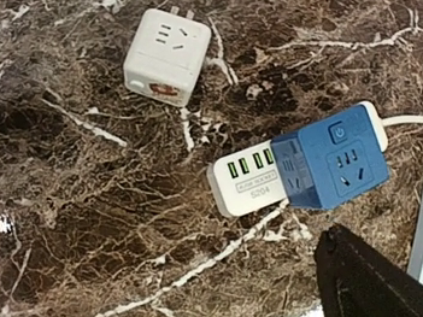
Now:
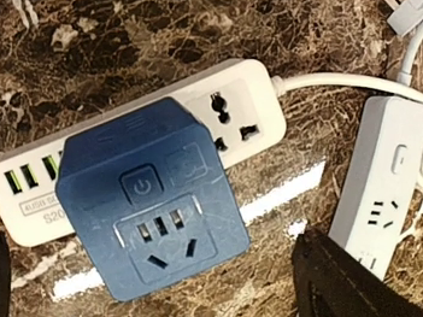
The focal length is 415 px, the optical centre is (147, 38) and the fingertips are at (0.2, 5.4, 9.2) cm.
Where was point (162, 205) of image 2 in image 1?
[347, 145]
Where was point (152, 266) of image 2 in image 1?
[342, 184]
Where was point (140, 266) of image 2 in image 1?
[337, 184]
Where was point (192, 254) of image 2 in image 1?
[361, 178]
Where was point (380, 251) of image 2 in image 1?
out of view
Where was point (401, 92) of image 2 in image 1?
out of view
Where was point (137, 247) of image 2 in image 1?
[335, 171]
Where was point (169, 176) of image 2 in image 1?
[351, 129]
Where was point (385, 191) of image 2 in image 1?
out of view
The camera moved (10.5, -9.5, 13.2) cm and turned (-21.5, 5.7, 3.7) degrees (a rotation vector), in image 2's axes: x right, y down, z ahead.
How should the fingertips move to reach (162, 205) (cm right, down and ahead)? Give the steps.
Same point in image 1: (347, 145)
Lens distortion: large, but it has little effect on this depth
Without the rotation = (347, 145) rotated by (21.5, -5.7, -3.7) degrees = (296, -25)
Parallax in y = -25 - 205 = -230 px
Pixels from centre = -25 - 38 = -63 px
Depth = (focal length × move down - pixels from centre × move ahead) / parallax = (415 × (-9.5) - (-63) × 13.2) / (-230) = (-3942.5 - (-831.6)) / (-230) = -3110.9 / (-230) = 13.5 cm
Right of the camera ≈ 0.5 cm
Down from the camera ≈ 5.7 cm
Offset = (right, down, depth) - fingertips = (0.5, 5.7, 13.5) - (0.2, 5.4, 9.2) = (0.3, 0.3, 4.3) cm
Would closing now pinch that exact spot? no
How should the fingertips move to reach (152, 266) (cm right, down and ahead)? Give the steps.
Same point in image 1: (342, 184)
Lens distortion: large, but it has little effect on this depth
Without the rotation = (342, 184) rotated by (21.5, -5.7, -3.7) degrees = (288, 10)
Parallax in y = 10 - 266 = -256 px
Pixels from centre = 10 - 38 = -28 px
Depth = (focal length × move down - pixels from centre × move ahead) / parallax = (415 × (-9.5) - (-28) × 13.2) / (-256) = (-3942.5 - (-369.6)) / (-256) = -3572.9 / (-256) = 14.0 cm
Right of the camera ≈ 0.2 cm
Down from the camera ≈ 8.6 cm
Offset = (right, down, depth) - fingertips = (0.2, 8.6, 14.0) - (0.2, 5.4, 9.2) = (0.0, 3.2, 4.8) cm
Would closing now pinch that exact spot? no
